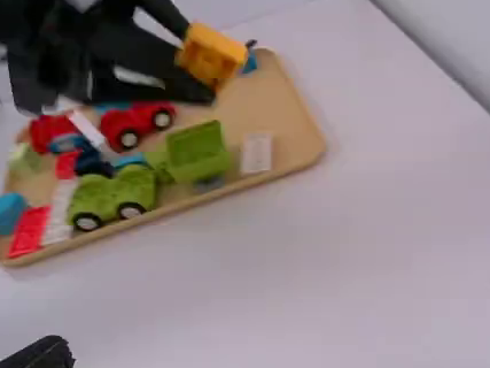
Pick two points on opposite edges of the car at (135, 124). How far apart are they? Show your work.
Actual size ≈ 9.4 cm
Opposite edges: (103, 135), (176, 111)
Apparent size = √((176 - 103)² + (135 - 111)²) = 77 px
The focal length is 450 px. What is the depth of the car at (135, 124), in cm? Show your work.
Distance = focal length · actual size / apparent size = 450 · 9.4 / 77 = 54.9 cm
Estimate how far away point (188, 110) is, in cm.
59.9
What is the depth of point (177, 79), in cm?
24.0
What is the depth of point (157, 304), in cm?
40.2
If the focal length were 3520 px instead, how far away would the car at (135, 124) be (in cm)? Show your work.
Distance = focal length · actual size / apparent size = 3520 · 9.4 / 77 = 429.7 cm
